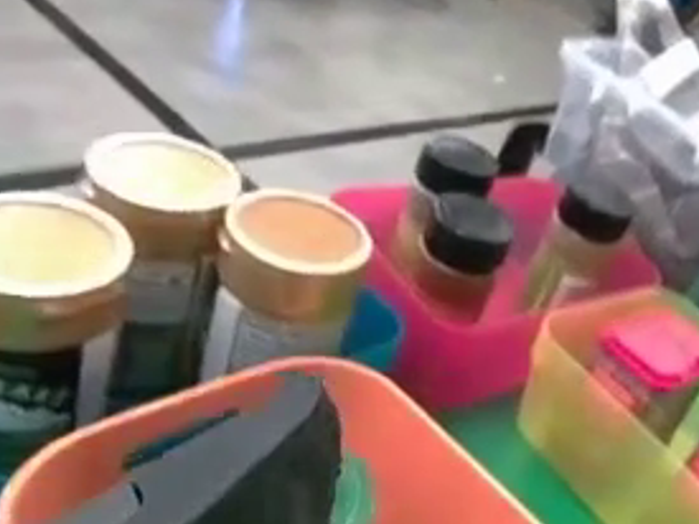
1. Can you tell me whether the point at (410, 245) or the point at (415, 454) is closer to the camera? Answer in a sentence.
The nearer one is the point at (415, 454).
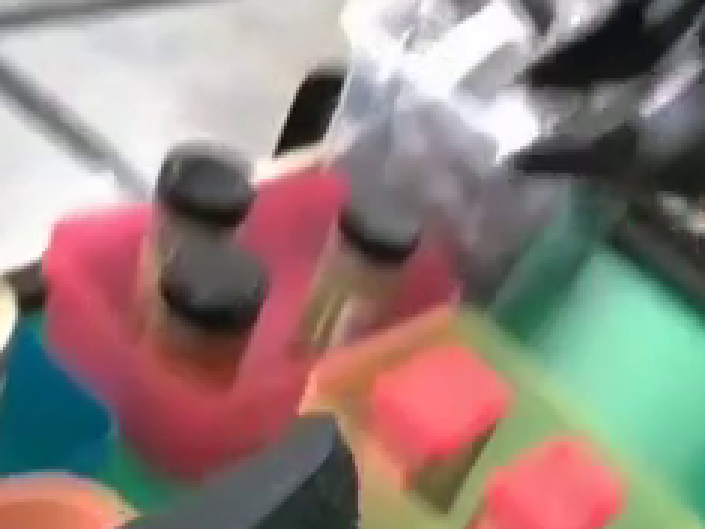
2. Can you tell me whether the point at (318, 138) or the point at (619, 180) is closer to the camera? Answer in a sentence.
The nearer one is the point at (619, 180).
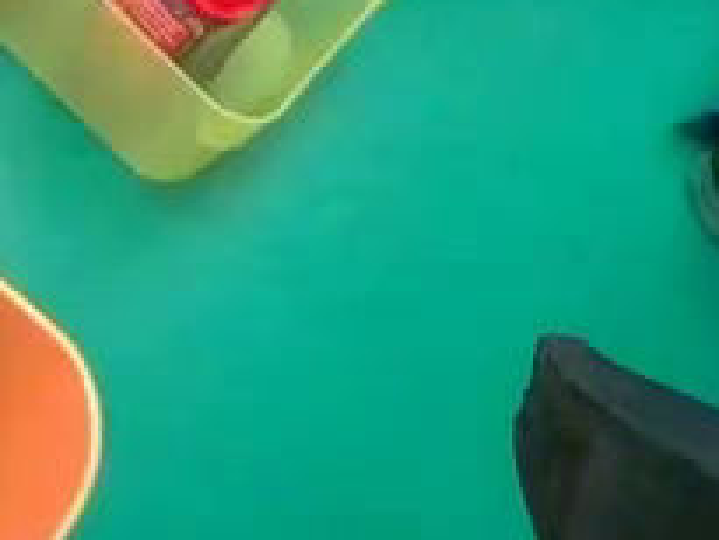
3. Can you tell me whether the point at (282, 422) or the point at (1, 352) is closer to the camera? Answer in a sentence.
The nearer one is the point at (1, 352).
